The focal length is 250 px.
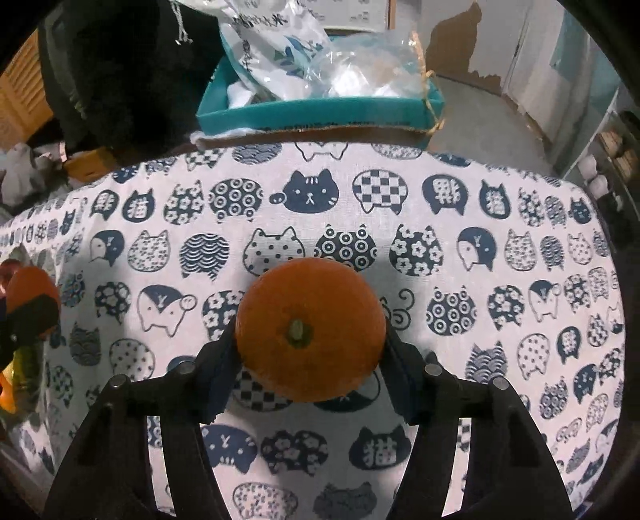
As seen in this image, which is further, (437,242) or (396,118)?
(396,118)

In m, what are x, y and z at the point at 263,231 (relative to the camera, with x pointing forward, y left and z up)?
(0.170, 0.032, 0.019)

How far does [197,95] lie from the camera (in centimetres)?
40.0

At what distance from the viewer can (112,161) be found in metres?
0.550

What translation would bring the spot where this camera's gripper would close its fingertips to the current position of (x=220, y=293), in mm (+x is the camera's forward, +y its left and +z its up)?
(28, 61, 13)

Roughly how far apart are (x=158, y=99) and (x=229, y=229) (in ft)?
1.561

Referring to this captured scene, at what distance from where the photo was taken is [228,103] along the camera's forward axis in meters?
0.341

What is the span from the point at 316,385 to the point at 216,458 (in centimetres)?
10.9

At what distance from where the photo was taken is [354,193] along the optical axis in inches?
6.66

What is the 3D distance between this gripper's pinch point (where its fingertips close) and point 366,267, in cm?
5.6

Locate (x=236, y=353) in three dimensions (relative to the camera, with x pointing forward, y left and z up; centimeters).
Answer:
(9.4, 3.0, -3.9)

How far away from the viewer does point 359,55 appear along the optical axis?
0.253 meters

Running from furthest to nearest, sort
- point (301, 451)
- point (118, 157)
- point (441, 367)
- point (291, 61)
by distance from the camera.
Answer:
1. point (118, 157)
2. point (291, 61)
3. point (301, 451)
4. point (441, 367)

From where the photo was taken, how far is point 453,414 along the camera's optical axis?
5.1 centimetres

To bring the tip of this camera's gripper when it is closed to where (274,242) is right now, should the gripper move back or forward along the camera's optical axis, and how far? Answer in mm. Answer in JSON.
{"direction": "forward", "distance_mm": 38}

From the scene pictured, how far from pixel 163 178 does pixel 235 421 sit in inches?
7.84

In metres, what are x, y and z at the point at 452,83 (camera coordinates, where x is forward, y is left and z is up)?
(0.979, -0.832, 1.022)

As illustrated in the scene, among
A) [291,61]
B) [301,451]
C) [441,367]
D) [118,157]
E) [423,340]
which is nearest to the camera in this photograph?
[441,367]

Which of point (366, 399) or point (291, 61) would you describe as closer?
point (366, 399)

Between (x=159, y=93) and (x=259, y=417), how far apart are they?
0.586 meters

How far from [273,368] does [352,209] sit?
0.122 m

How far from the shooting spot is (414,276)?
0.155 metres

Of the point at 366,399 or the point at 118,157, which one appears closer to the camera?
the point at 366,399

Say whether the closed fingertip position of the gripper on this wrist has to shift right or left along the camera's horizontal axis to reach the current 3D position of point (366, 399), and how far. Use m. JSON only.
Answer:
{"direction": "right", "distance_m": 0.033}

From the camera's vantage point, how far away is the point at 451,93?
3.021 ft

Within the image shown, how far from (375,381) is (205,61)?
20.81 inches

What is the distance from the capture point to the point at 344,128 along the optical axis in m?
0.300
